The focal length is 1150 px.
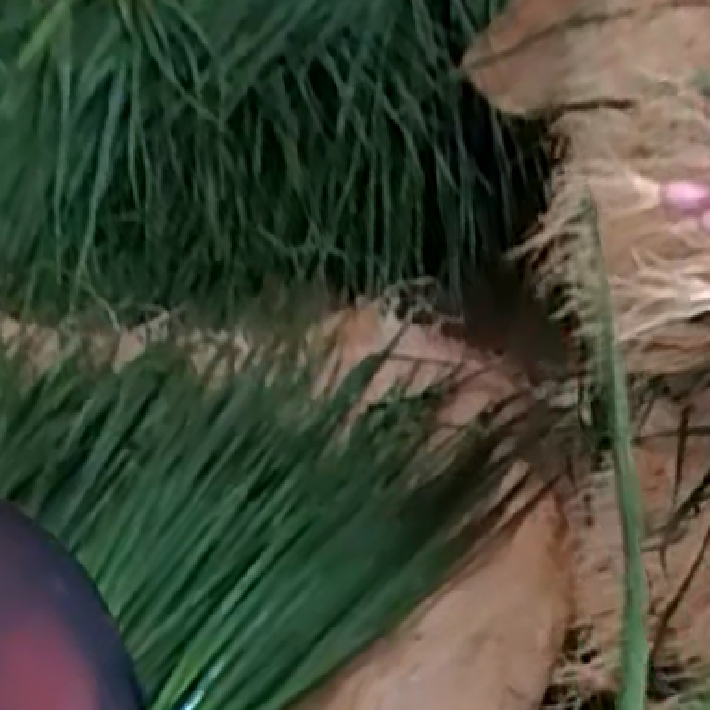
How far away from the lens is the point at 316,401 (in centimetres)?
97.3

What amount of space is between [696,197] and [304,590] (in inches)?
16.06

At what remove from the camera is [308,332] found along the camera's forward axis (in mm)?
1049

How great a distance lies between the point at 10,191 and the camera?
1.155 meters

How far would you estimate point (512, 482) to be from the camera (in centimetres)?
85.5

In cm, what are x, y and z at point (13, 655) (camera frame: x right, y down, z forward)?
(-10.5, 9.3, 34.3)

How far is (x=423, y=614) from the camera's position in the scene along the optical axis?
75.8 cm

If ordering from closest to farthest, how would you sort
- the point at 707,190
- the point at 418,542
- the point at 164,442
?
the point at 707,190 < the point at 418,542 < the point at 164,442

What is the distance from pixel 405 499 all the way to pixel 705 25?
40.1cm

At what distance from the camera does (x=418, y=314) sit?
1.069 meters

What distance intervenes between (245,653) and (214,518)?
0.117m

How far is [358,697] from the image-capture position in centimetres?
69.2

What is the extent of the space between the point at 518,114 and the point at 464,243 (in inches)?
5.30

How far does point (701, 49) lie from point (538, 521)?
14.82 inches

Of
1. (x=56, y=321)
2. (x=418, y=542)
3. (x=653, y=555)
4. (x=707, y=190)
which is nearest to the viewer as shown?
(x=707, y=190)

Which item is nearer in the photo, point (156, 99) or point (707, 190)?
point (707, 190)

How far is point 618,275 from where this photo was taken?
1.664 ft

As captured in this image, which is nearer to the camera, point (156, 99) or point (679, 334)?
point (679, 334)

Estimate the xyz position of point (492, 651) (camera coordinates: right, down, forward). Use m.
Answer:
(0.086, 0.187, 0.711)

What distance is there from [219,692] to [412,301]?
467mm

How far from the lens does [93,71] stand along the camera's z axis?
1.266 metres

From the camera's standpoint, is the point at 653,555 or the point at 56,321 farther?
the point at 56,321

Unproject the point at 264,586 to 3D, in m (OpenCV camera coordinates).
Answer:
(-0.063, 0.160, 0.778)
